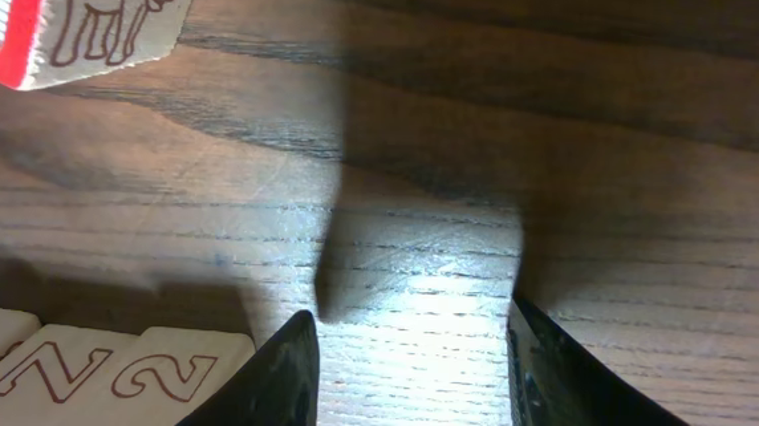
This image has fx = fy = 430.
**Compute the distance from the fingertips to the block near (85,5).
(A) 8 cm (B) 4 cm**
(A)

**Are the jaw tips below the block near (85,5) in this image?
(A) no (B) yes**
(B)

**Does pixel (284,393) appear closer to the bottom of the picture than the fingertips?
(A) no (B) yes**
(B)

